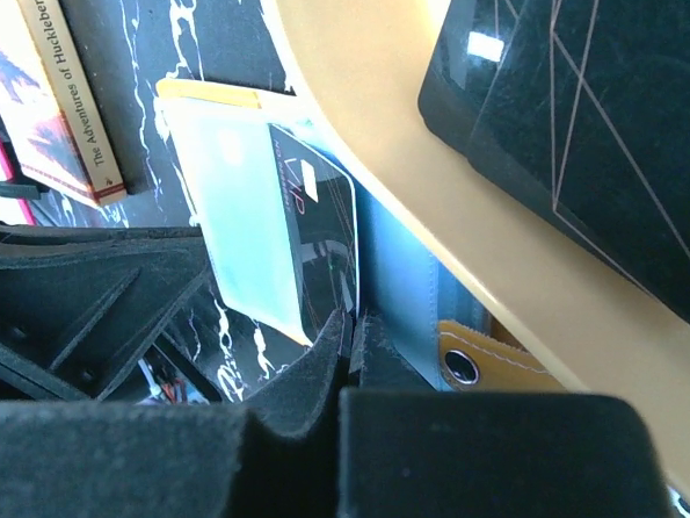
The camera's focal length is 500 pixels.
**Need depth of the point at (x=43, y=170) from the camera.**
32.0 cm.

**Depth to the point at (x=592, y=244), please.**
6.9 cm.

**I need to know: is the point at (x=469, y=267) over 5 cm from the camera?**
Yep.

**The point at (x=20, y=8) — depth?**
23.5 cm.

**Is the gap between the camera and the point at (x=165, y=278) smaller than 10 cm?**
Nope.

